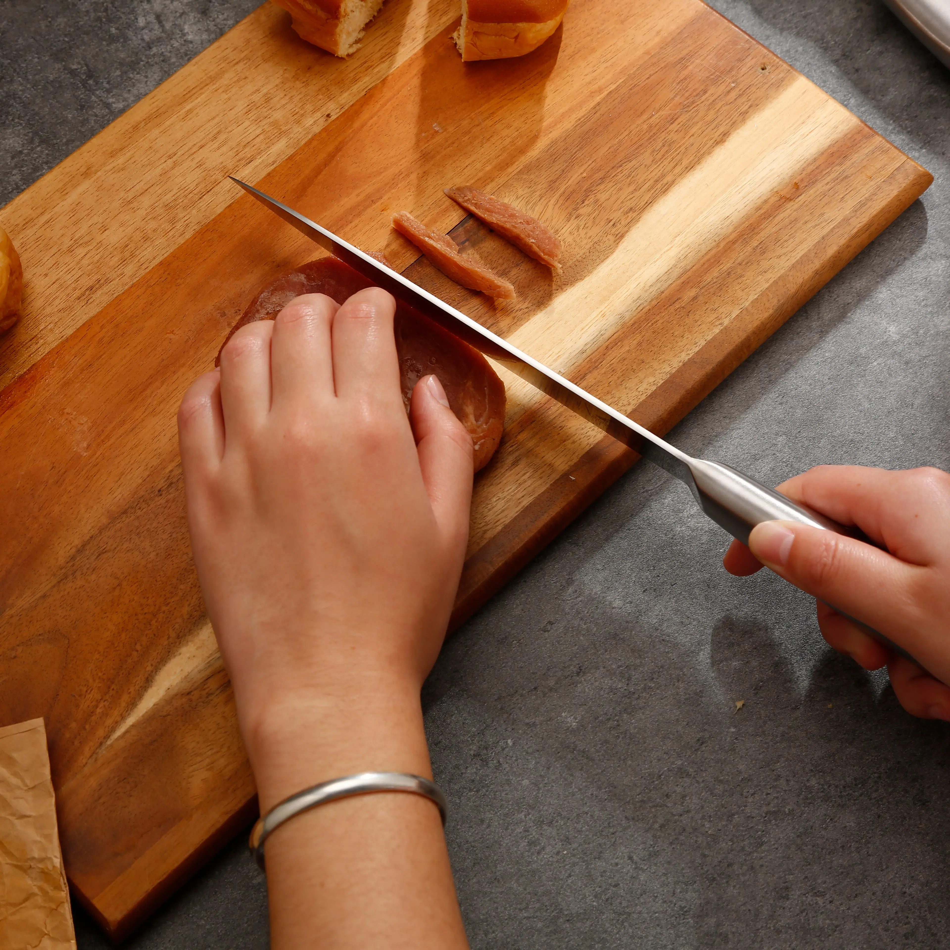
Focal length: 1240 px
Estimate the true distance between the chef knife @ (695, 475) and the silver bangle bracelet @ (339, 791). Roughly 6.6 inches.
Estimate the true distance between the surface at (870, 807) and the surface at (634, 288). Roughly 9.0 inches.
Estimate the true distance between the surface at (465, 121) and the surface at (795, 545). Roughly 9.9 inches.
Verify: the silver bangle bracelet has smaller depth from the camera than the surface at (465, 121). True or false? True.
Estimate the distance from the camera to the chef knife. Roughly 17.6 inches.
